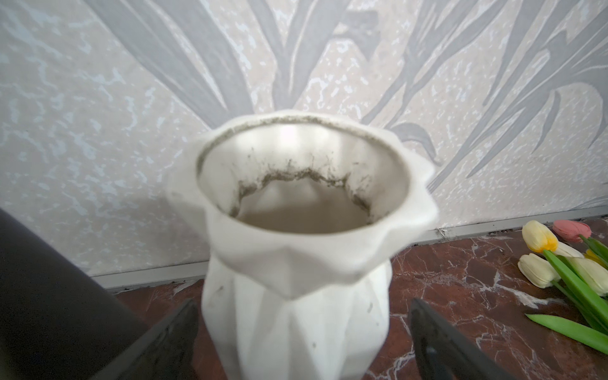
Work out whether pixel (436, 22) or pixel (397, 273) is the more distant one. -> Pixel (397, 273)
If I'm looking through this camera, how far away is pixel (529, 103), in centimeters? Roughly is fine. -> About 30 cm
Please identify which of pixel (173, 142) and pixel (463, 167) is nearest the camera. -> Pixel (173, 142)
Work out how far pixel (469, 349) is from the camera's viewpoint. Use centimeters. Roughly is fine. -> About 6 cm
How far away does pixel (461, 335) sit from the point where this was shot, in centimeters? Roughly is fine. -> About 7 cm
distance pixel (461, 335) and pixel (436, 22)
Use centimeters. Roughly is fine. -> About 26 cm
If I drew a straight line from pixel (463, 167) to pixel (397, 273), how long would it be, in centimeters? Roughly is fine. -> About 19 cm
